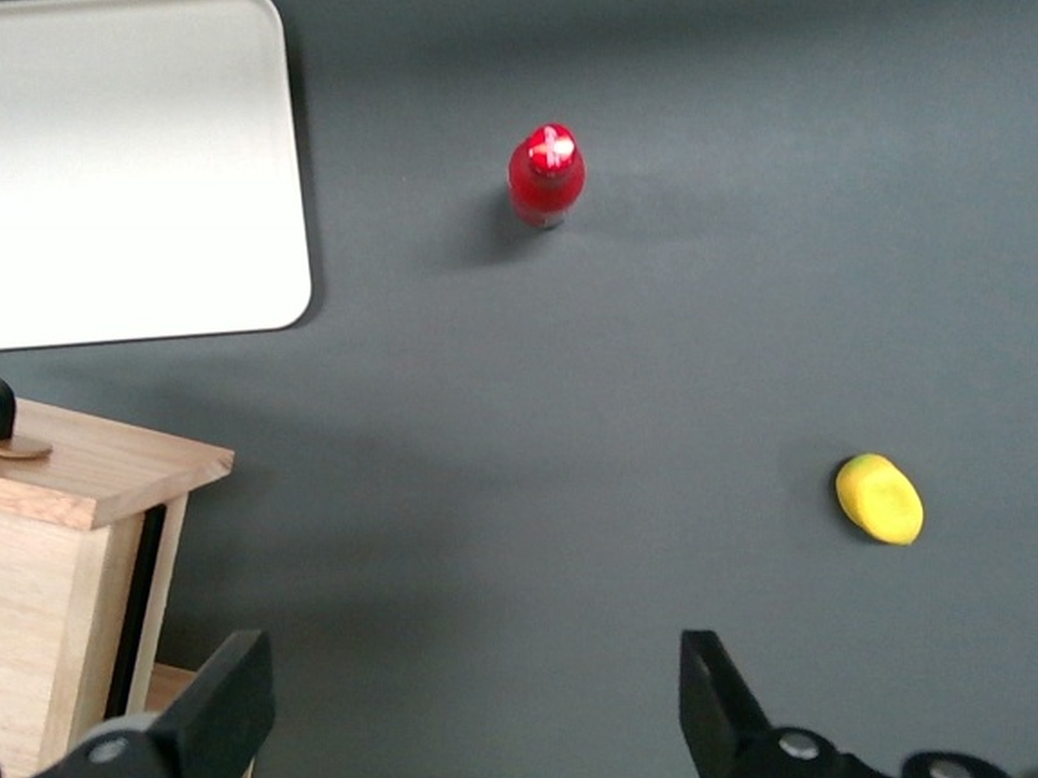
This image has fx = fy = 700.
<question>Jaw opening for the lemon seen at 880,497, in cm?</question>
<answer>5.9 centimeters</answer>
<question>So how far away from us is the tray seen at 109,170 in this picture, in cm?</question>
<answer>57.6 centimeters</answer>
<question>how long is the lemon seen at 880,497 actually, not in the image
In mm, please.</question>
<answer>86 millimeters</answer>
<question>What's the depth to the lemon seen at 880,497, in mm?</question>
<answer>576 millimeters</answer>
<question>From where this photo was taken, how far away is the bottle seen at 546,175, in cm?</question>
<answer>41.6 centimeters</answer>
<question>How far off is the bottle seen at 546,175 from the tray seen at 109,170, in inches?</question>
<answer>15.6 inches</answer>
